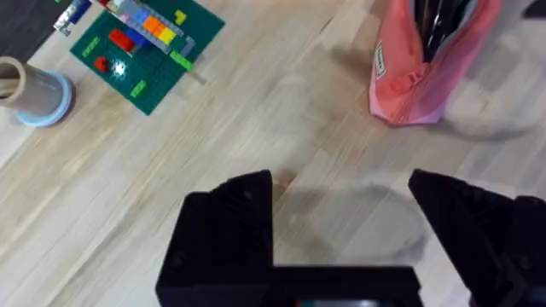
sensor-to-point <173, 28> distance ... 36.1 centimetres
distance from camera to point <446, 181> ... 18.4 centimetres
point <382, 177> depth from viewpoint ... 35.6 centimetres
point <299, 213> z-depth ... 36.0 centimetres
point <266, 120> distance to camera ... 38.6 centimetres
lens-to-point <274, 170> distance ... 37.3 centimetres
